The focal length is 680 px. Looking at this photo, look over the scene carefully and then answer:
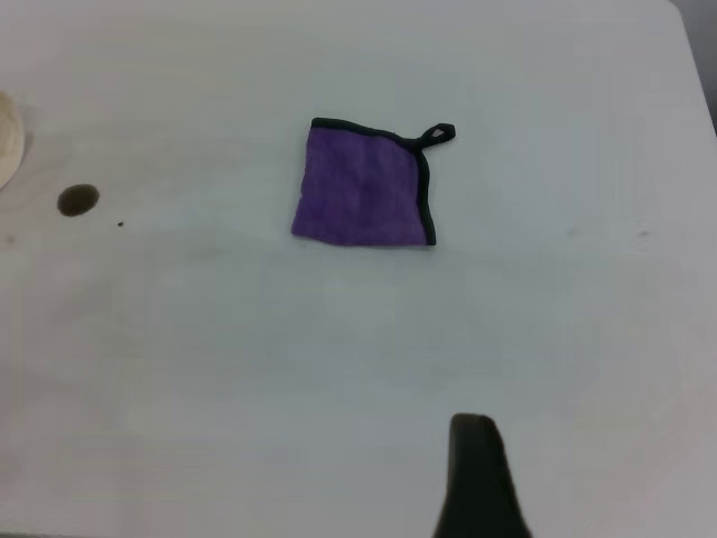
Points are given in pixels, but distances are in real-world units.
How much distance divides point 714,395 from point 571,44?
0.356m

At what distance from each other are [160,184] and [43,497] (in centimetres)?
25.7

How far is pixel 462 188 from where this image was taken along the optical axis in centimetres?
57.5

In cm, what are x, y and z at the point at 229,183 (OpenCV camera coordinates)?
(-10.4, -7.7, 57.5)

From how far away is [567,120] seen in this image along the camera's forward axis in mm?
614

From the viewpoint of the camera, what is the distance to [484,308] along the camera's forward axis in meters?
0.519

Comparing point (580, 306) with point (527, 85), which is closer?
point (580, 306)

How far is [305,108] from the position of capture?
0.617 metres

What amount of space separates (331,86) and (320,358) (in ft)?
0.884

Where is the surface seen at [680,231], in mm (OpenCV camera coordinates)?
(265, -35, 556)

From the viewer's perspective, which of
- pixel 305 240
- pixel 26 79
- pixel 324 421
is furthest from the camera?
pixel 26 79

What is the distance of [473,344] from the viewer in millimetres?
504

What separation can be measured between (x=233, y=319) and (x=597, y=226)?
0.988 feet

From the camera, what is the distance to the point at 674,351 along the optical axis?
50.4 cm

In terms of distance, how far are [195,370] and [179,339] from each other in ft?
0.094

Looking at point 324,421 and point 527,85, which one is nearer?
point 324,421

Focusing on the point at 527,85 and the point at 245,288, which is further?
the point at 527,85

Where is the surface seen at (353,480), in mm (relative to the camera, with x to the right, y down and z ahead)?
(1, 137, 455)

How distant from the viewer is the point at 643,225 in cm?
55.9

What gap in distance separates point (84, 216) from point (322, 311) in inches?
8.33

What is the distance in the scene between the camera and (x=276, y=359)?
1.629 ft

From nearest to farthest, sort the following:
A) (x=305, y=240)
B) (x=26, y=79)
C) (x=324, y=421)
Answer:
(x=324, y=421) → (x=305, y=240) → (x=26, y=79)

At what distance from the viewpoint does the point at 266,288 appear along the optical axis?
525mm
